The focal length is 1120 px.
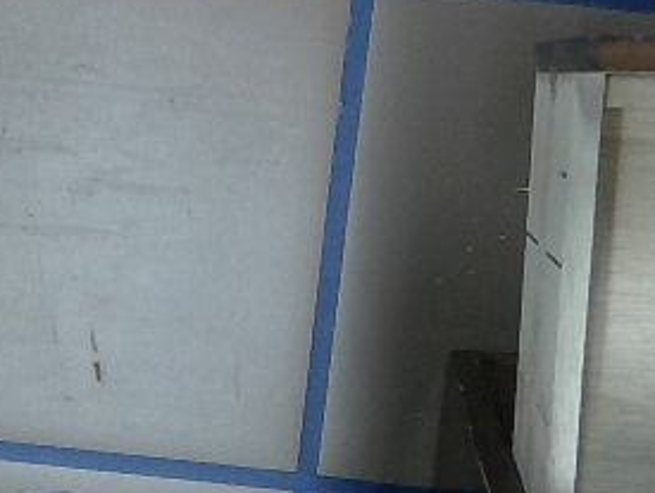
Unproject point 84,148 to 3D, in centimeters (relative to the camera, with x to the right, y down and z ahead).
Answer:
(-10.7, -4.3, 49.2)

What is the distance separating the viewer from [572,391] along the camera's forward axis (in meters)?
0.339

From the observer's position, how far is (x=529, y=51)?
47.9 centimetres

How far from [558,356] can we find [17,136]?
0.886 feet

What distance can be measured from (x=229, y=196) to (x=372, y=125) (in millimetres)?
71

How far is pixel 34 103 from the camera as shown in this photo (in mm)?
488

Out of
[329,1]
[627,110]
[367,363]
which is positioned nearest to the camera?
[627,110]

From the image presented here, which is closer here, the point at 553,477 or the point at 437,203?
the point at 553,477

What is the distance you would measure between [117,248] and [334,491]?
152 millimetres

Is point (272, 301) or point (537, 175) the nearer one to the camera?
point (537, 175)

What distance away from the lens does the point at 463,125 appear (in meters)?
0.486

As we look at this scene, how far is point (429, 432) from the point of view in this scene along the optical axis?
51.8 centimetres

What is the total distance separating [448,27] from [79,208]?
0.181m

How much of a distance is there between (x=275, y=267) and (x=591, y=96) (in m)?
0.217

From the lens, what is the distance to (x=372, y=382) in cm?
51.3

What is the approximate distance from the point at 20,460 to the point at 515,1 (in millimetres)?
309

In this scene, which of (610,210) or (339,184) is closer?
(610,210)

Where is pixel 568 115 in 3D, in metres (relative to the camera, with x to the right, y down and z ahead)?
(0.074, -0.040, 0.341)

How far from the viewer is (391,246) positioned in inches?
19.65

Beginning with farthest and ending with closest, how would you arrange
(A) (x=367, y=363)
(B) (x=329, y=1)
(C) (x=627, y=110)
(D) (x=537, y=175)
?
1. (A) (x=367, y=363)
2. (B) (x=329, y=1)
3. (D) (x=537, y=175)
4. (C) (x=627, y=110)

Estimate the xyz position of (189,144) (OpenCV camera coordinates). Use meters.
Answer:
(-0.061, -0.045, 0.491)

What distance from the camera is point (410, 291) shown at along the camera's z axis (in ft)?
1.652

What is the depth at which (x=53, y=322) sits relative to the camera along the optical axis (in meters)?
0.510
